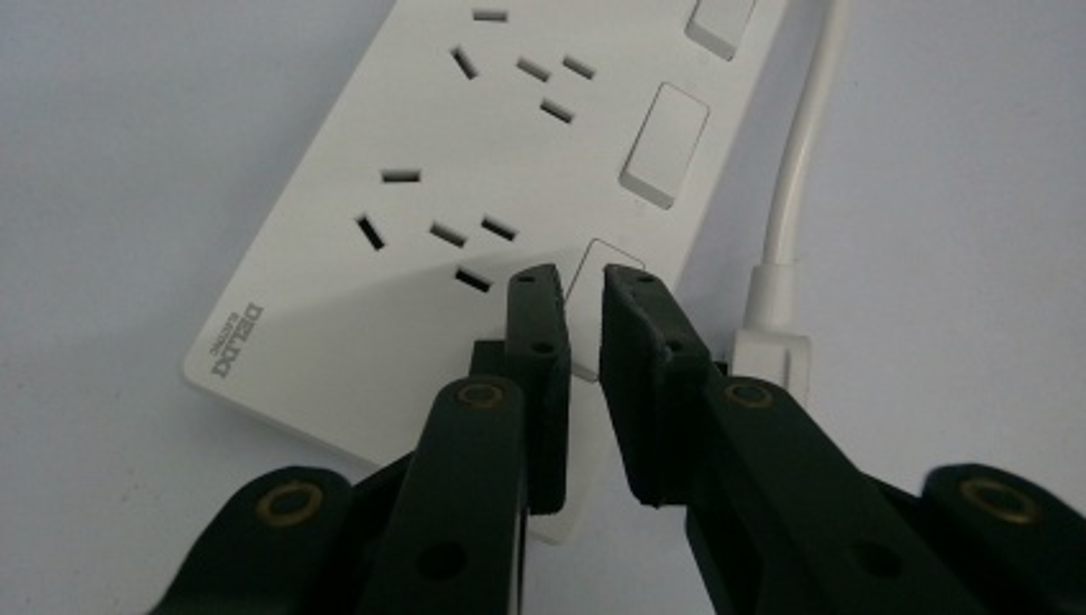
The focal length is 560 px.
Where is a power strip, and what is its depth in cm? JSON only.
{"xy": [521, 147], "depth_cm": 12.5}
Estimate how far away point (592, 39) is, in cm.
13.3
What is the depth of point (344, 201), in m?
0.115
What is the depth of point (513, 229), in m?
0.122
